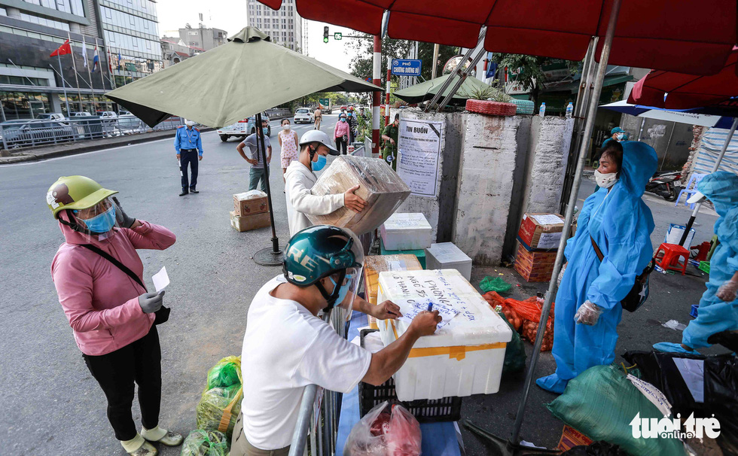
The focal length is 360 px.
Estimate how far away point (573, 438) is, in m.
2.256
